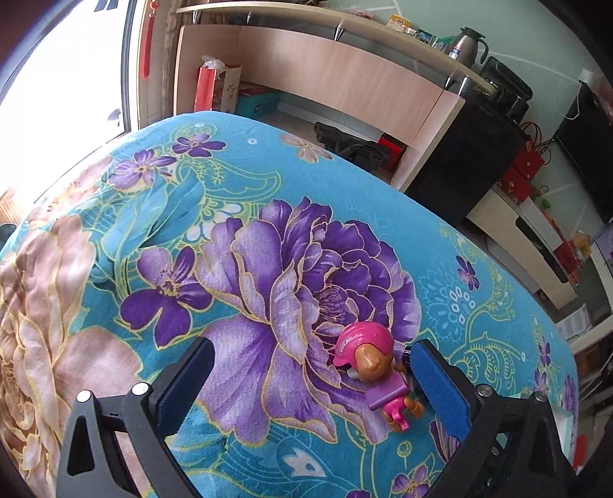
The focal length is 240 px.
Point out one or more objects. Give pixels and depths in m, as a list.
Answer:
- flowered cloth (230, 191): 0.205 m
- toy dog (373, 370): 0.122 m

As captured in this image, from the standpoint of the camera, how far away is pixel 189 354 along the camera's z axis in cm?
8.9

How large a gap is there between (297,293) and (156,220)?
133 millimetres

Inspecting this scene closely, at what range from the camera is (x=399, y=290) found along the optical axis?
203 mm

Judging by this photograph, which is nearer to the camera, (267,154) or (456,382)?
(456,382)

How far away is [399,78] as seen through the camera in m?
0.80

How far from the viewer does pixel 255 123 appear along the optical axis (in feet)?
0.96

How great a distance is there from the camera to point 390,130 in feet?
3.43

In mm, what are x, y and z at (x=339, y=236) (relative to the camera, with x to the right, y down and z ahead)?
(26, -32, 216)

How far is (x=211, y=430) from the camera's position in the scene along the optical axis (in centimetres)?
10.5

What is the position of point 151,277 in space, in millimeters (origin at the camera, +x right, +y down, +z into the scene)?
(-110, 5, 136)

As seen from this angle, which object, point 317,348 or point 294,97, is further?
point 294,97

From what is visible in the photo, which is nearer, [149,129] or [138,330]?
[138,330]

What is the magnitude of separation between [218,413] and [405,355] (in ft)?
0.47

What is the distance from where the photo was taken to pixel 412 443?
131 mm

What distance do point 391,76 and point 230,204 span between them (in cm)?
118.0

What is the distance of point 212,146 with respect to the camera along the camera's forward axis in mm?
237

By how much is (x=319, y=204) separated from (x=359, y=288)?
0.314 ft
